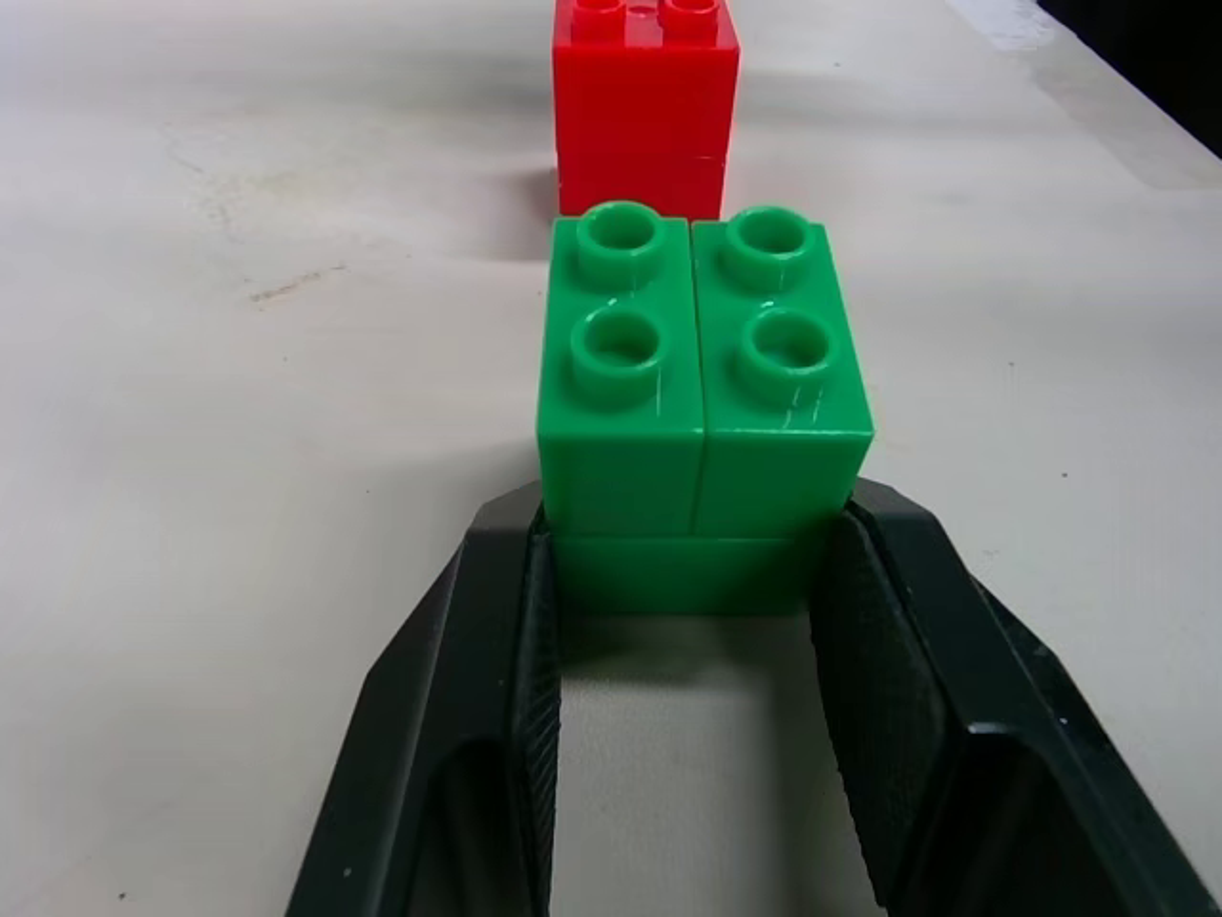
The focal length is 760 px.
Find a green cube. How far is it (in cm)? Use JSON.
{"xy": [621, 405], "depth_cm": 7.6}
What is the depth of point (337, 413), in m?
0.12
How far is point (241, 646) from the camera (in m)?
0.09
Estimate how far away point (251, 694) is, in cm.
8.9
